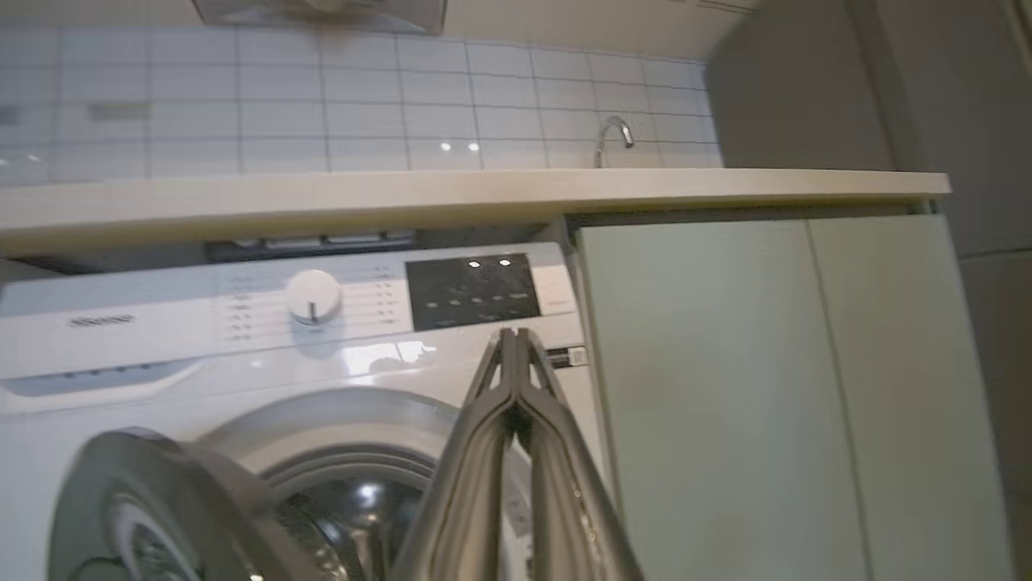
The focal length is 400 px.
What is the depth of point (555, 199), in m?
0.46
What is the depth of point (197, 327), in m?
0.38
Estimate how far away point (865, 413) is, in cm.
53.9
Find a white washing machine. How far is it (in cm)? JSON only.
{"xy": [295, 361], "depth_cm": 38.8}
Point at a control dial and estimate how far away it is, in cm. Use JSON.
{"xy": [313, 287], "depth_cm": 39.5}
